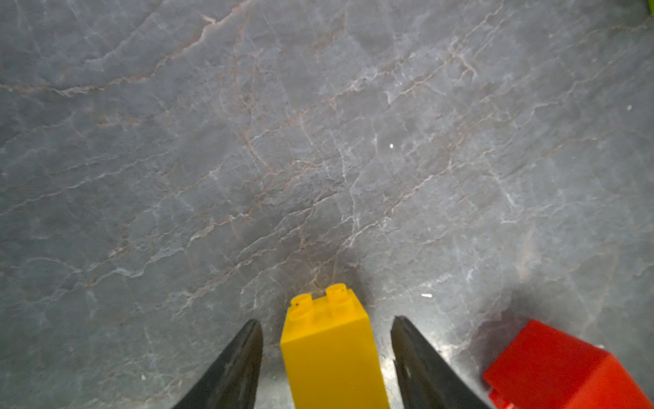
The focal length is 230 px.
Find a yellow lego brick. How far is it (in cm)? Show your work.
Position in the image: (328, 347)
Edges: (284, 364), (375, 343)
Apparent size = √((375 - 284)² + (364 - 343)²) = 93 px
Physical size ≈ 3.2 cm
Distance from the camera = focal length × physical size / apparent size = 230 × 3.2 / 93 = 7.9 cm
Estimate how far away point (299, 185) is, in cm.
11.2
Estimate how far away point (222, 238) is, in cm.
10.8
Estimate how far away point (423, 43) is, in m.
0.120
